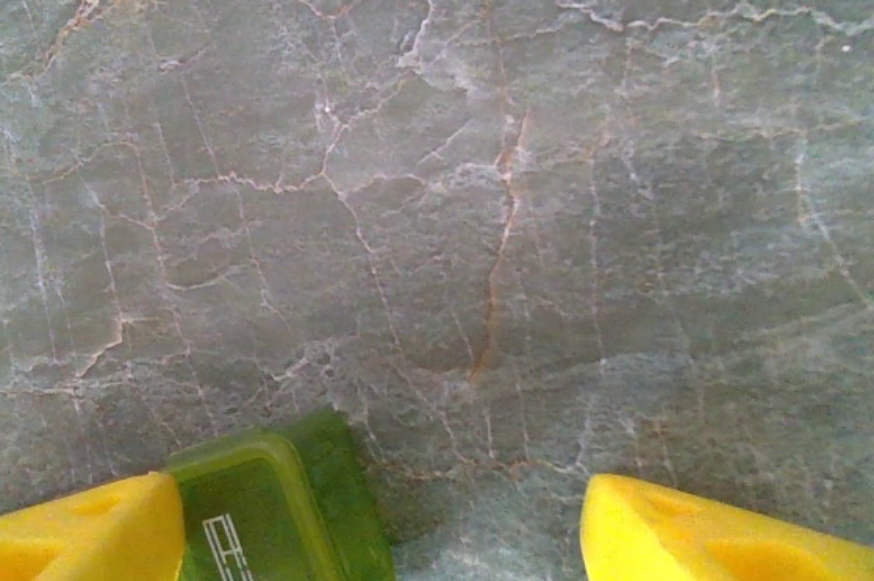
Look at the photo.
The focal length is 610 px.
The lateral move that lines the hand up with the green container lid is 0.014 m to the left.
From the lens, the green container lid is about 0.088 m away.
